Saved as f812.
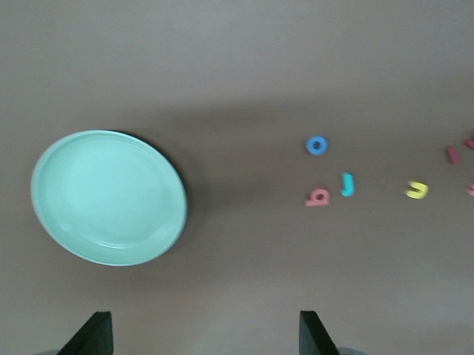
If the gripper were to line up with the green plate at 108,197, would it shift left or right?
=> left
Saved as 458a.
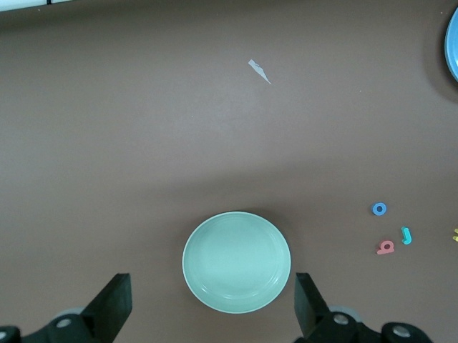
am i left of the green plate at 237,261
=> yes
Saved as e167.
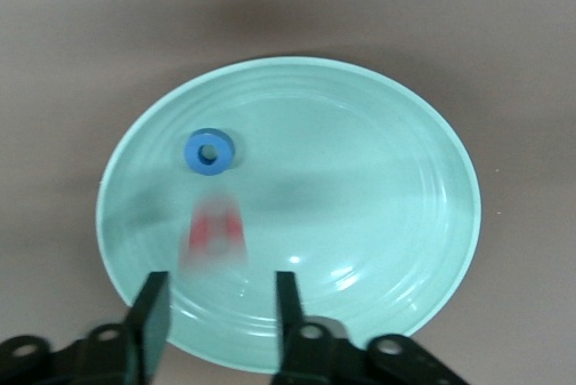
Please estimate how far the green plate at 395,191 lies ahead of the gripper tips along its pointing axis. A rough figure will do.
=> 8 cm
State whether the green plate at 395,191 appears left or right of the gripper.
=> right
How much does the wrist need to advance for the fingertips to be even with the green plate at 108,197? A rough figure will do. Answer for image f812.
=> 28 cm
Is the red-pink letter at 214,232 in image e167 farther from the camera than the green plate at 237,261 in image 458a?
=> no
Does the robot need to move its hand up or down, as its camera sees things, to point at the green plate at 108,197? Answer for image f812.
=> up
